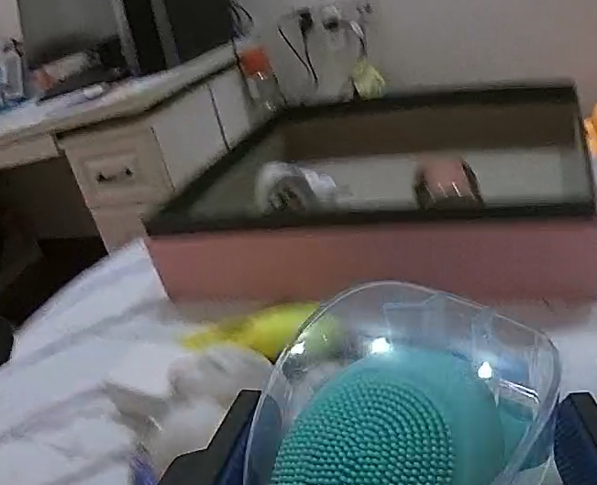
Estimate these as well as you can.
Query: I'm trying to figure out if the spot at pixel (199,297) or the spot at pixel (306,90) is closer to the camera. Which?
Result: the spot at pixel (199,297)
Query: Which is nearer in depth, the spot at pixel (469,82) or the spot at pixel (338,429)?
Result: the spot at pixel (338,429)
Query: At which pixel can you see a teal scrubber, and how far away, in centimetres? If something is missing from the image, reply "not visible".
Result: (367,481), 8.8 cm
